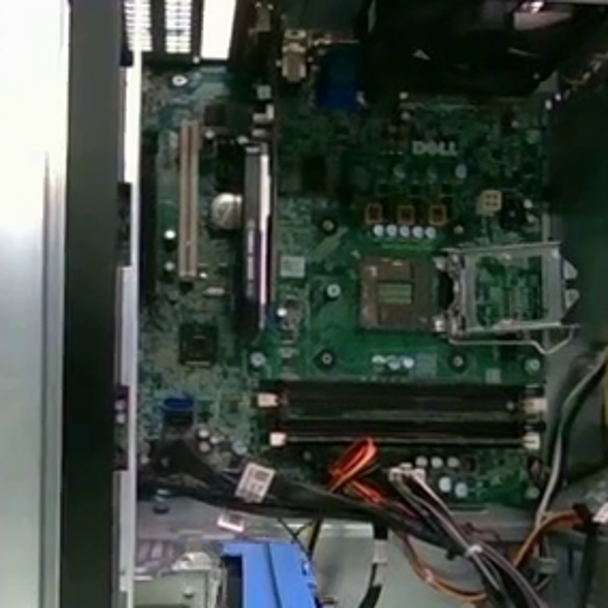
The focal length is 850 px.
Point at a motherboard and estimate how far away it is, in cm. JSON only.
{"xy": [356, 279], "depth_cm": 47.5}
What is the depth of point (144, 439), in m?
0.461
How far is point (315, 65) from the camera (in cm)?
45.8
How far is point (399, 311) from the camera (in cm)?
47.4
